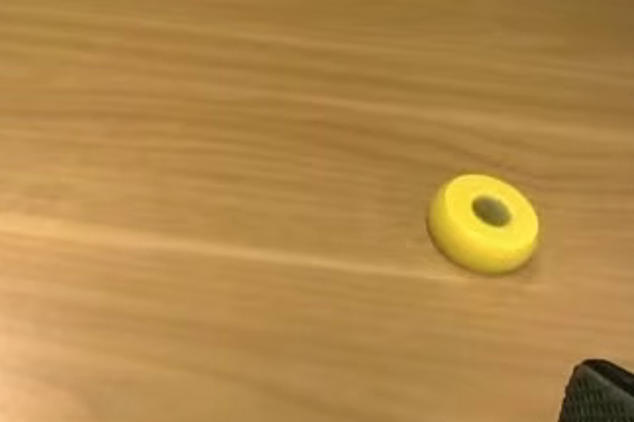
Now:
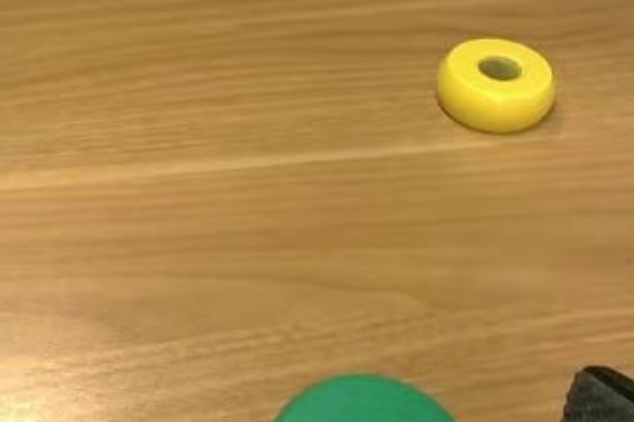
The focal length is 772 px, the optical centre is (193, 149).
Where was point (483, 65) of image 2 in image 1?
[477, 204]
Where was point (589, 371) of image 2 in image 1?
on the gripper
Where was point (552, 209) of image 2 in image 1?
[510, 363]
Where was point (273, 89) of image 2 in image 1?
[276, 176]
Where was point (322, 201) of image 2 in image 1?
[302, 309]
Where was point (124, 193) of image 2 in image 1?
[117, 260]
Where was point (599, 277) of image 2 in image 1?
out of view
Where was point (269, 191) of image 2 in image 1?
[254, 288]
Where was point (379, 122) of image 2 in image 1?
[369, 235]
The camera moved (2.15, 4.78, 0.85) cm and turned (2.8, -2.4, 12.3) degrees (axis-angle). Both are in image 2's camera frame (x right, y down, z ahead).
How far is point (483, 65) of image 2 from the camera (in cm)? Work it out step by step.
Match in image 1: (477, 204)
Lens distortion: small
Corrected for the turn = (477, 204) rotated by (-2.8, 2.4, -12.3) degrees = (524, 176)
Shift in y = 176 − 65 = 111 px
Pixels from centre = 176 − 149 = 27 px
Depth = (focal length × move down − pixels from centre × move ahead) / shift = (772 × 4.78 − 27 × 0.85) / 111 = (3690.16 − 22.95) / 111 = 3667.21 / 111 = 33.0 cm
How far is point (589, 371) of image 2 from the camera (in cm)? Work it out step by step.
Match in image 1: it moves with the camera, so can't triangulate
Depth ≈ 7.9 cm
